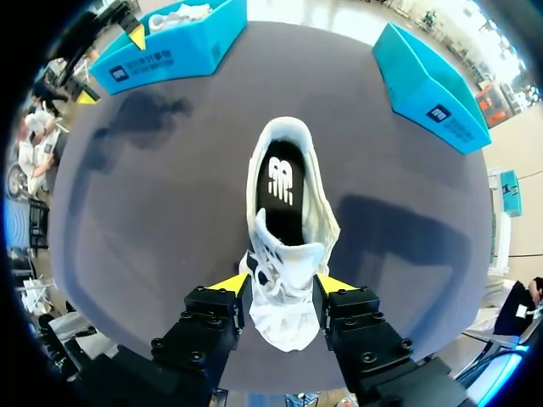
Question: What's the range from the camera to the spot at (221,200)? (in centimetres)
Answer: Around 25.0 centimetres.

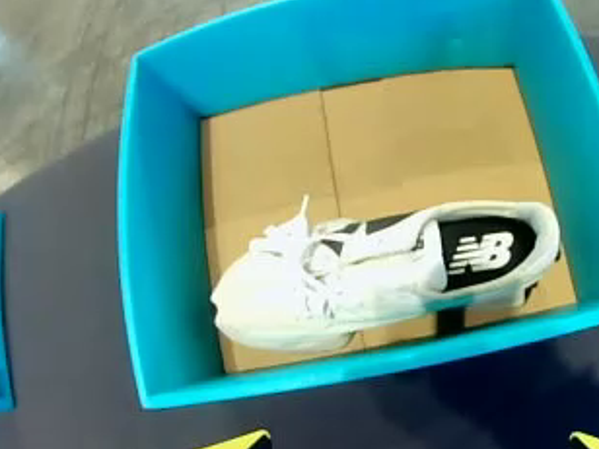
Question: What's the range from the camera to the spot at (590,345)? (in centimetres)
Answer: Around 30.6 centimetres.

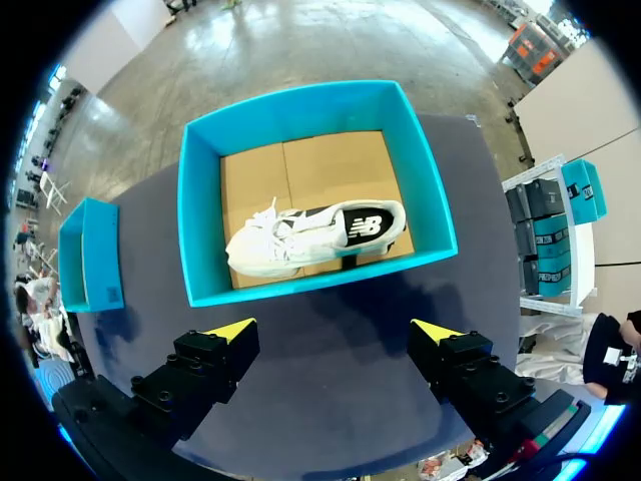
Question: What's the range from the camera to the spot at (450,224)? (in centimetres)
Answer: Around 25.3 centimetres.

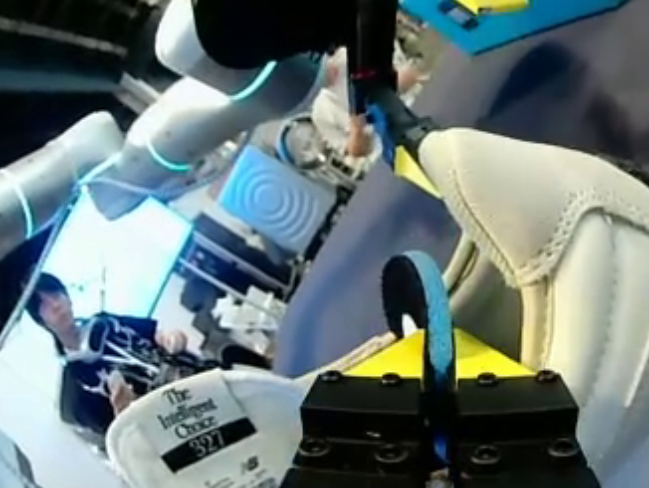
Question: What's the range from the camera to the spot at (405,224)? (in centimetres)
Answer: Around 47.7 centimetres.

